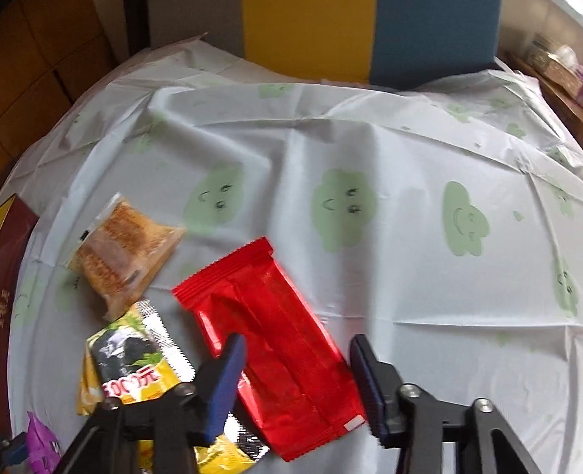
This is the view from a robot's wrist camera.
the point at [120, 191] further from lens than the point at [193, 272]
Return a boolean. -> true
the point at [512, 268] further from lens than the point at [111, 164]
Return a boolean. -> false
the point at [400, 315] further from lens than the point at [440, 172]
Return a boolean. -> false
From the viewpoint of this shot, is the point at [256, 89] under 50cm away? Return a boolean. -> true
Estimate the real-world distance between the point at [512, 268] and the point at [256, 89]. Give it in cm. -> around 31.0cm
